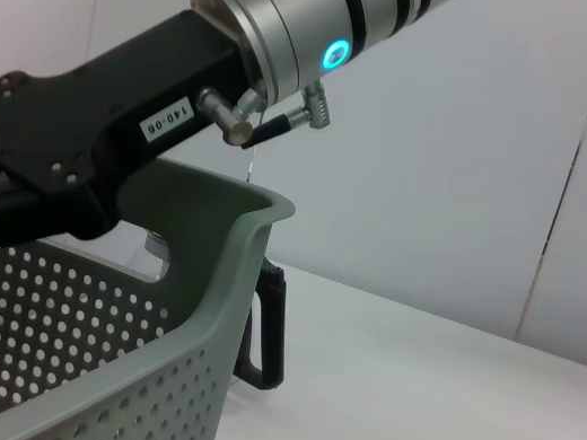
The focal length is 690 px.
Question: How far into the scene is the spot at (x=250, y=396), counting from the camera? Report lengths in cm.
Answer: 52.7 centimeters

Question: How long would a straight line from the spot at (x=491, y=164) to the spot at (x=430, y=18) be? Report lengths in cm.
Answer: 19.1 centimeters

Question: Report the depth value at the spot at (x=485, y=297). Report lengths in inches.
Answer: 34.4 inches

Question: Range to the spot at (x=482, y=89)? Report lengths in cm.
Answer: 84.4 centimeters

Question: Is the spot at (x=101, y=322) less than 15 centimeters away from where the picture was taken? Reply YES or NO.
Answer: NO

